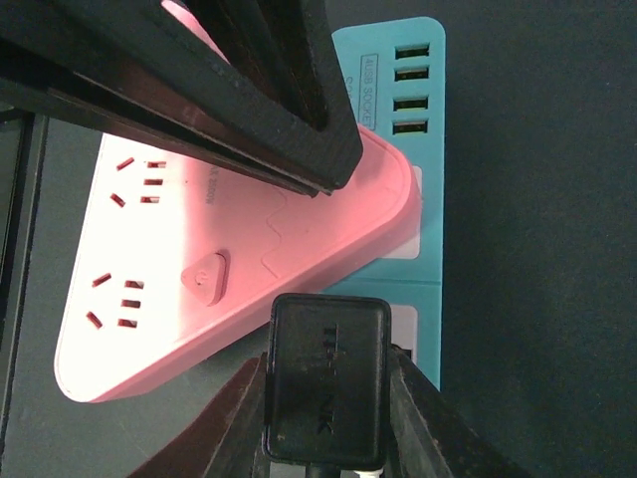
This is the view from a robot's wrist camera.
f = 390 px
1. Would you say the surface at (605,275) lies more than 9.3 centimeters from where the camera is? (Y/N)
Y
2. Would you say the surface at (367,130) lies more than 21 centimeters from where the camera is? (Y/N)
N
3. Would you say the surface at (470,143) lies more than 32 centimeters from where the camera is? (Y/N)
N
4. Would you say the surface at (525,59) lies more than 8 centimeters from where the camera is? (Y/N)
Y
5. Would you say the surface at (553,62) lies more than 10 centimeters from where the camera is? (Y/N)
Y
